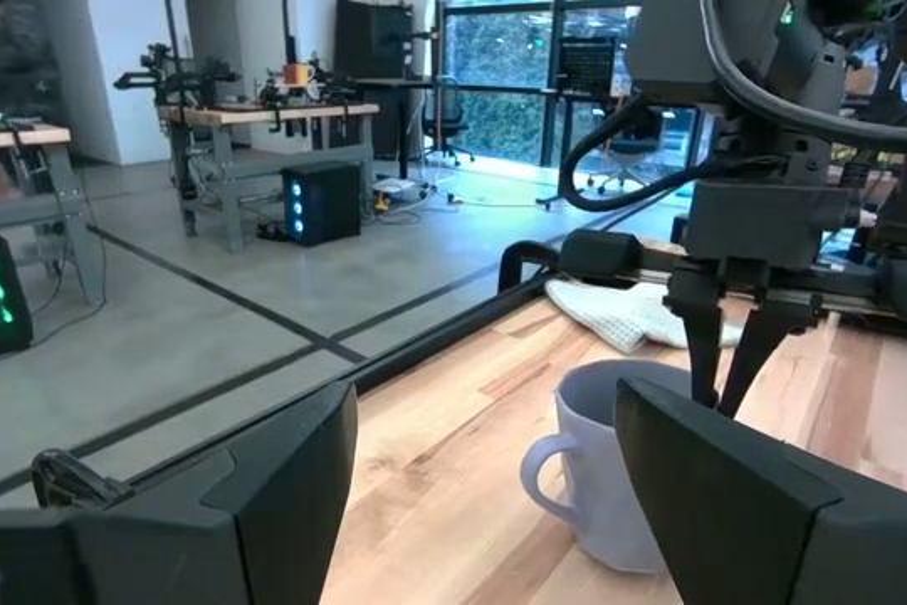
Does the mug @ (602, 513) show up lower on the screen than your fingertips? Yes.
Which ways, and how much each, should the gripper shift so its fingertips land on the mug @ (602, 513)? The fingertips need to go 0.082 meters to the right, 0.152 meters down and 0.145 meters forward.
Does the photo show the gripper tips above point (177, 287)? No.
